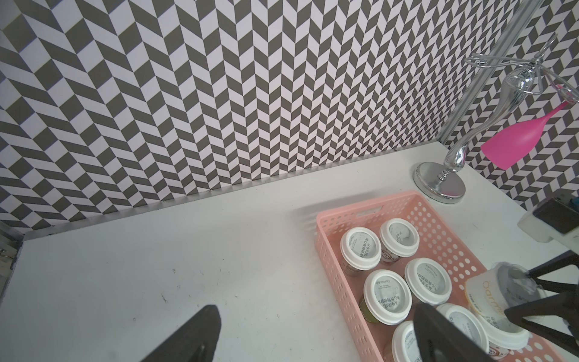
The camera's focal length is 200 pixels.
Is the white-lidded cup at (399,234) over 20 cm across?
A) Yes B) No
B) No
Please say whether the cup lid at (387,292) is narrow enough for gripper fingers that open to 10 cm.
A) No B) Yes
B) Yes
In the image, to move the salmon-pink basket at (407,205) to the cup lid, is the direction down or up?
A) up B) down
B) down
